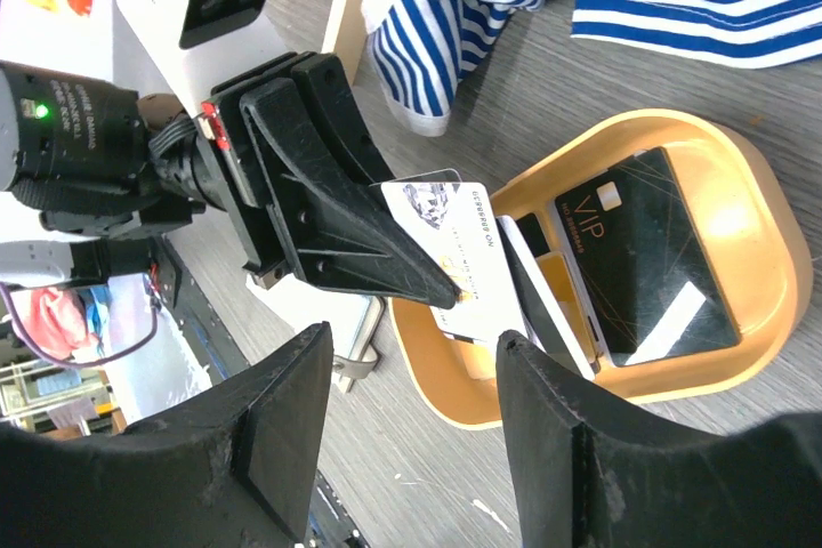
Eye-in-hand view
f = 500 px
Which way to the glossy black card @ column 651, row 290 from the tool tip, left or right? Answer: right
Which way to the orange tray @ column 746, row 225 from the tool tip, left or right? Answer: right
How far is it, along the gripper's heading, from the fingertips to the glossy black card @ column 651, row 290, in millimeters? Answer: 49mm
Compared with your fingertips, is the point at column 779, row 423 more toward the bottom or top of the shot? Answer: bottom
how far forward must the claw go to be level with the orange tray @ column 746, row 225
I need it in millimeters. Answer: 51mm
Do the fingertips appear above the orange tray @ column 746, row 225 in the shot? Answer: no
